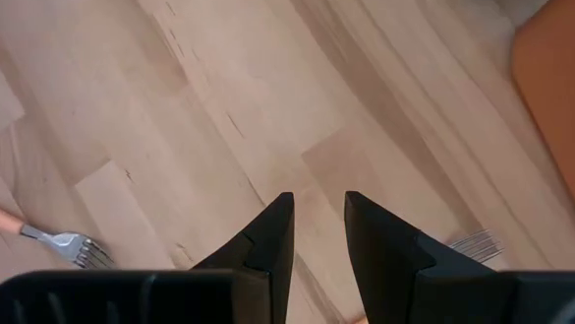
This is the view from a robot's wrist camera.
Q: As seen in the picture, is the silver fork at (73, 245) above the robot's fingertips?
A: No
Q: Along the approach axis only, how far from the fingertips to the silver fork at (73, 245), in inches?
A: 5.0 in
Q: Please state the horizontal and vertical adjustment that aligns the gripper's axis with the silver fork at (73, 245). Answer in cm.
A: Left 19.7 cm and down 11.6 cm
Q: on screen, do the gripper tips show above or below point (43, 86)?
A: Below
